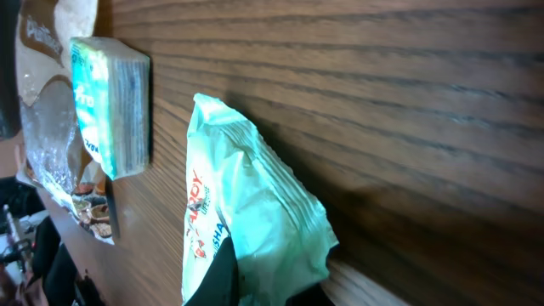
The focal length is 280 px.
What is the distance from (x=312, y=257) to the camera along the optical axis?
75mm

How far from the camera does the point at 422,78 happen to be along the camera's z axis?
66mm

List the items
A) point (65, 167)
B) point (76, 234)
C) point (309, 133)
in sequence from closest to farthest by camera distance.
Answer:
point (309, 133) → point (65, 167) → point (76, 234)

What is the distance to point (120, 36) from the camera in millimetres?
172

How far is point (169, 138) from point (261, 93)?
7.9 centimetres

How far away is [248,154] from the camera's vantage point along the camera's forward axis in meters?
0.089

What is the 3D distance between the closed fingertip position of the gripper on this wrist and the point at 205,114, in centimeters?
5.4

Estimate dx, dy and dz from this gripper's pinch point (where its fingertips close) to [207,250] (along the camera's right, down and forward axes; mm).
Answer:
(-24, 4, 14)

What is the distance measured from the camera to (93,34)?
169 mm

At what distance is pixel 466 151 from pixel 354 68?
35 millimetres

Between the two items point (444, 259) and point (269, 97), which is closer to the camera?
point (444, 259)

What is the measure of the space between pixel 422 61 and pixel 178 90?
11.2cm

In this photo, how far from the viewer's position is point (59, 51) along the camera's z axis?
0.206m

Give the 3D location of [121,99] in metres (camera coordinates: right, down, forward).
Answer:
(-0.080, -0.028, 0.149)

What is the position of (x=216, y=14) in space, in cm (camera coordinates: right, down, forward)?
(-2.1, -5.5, 11.0)

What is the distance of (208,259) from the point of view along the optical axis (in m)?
0.111

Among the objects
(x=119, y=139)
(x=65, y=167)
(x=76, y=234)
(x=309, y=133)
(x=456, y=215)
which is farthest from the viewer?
(x=76, y=234)

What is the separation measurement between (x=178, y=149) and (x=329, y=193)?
9.6 cm

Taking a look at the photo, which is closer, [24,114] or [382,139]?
[382,139]

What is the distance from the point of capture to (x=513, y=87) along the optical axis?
2.19 inches

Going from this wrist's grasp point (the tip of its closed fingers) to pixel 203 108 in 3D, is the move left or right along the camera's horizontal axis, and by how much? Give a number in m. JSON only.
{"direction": "left", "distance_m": 0.024}

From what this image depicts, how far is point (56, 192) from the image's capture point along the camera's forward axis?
0.828 ft

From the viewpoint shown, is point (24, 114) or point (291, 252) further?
point (24, 114)

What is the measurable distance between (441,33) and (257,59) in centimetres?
5.8

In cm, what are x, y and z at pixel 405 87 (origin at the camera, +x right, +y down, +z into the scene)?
(3.4, -1.6, 6.9)

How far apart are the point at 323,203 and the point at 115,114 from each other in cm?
12.3

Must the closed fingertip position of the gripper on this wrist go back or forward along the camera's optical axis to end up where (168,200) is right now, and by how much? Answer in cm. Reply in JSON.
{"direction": "forward", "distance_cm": 8.1}
